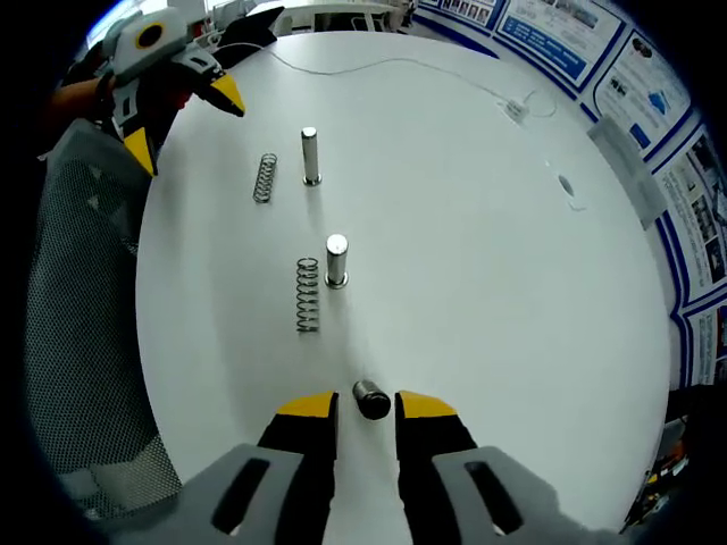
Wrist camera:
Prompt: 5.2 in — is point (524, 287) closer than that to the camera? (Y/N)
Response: N.

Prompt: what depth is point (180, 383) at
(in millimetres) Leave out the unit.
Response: 134

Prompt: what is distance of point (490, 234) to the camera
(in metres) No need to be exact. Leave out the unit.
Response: 0.21

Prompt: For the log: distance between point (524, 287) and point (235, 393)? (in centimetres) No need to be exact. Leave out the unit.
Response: 27

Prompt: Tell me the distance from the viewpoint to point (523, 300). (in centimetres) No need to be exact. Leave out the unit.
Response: 19

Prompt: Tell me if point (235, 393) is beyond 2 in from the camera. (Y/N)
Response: Y.

